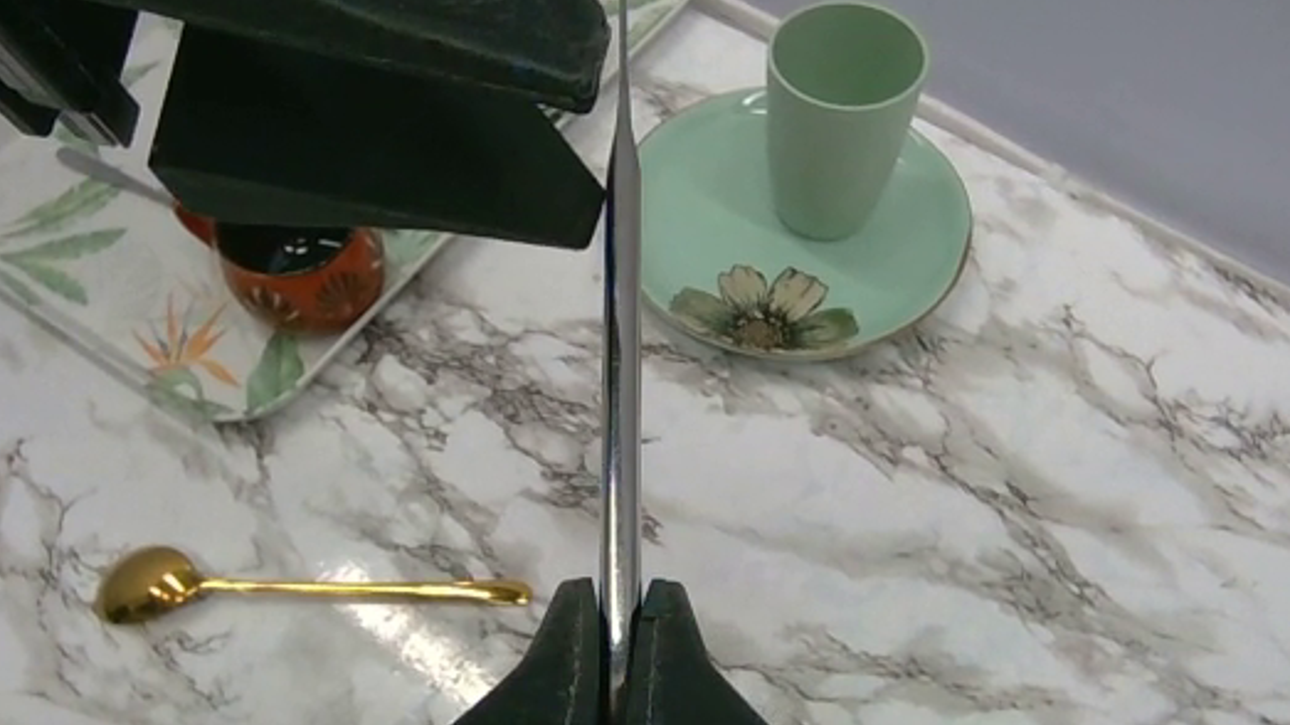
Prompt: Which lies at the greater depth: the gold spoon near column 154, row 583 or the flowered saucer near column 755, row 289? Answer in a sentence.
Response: The flowered saucer is further.

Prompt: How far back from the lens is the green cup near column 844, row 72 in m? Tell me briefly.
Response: Close to 0.495 metres.

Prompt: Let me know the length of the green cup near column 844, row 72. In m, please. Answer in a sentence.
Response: It's 0.119 metres long.

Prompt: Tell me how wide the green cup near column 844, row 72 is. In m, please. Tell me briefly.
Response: 0.069 metres wide.

